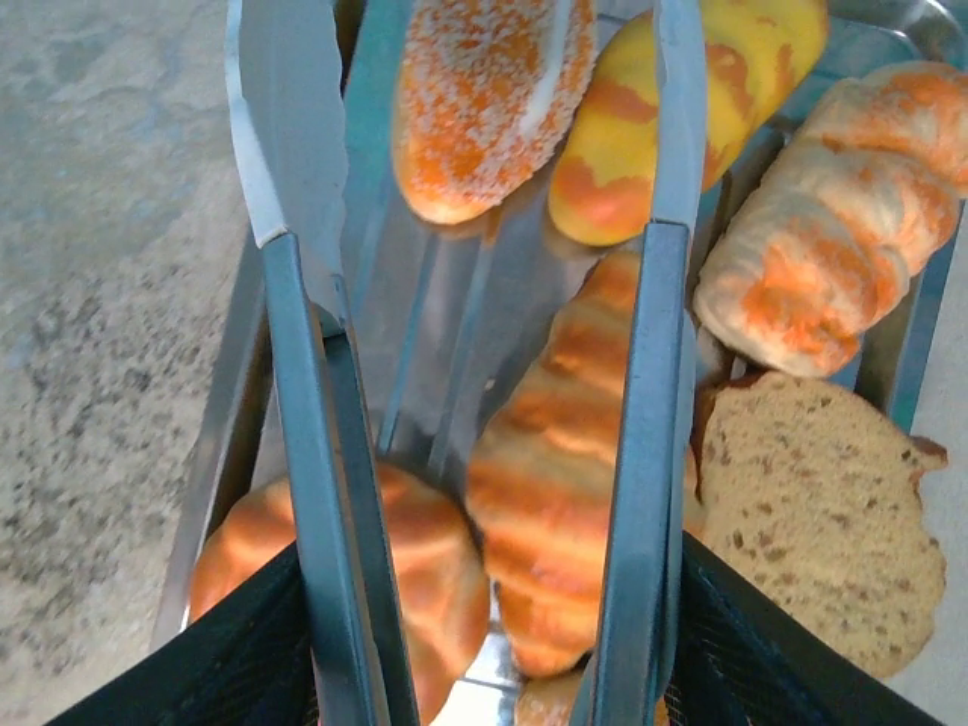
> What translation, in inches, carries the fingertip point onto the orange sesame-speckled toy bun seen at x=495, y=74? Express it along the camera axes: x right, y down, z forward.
(0.1, -4.7, 3.3)
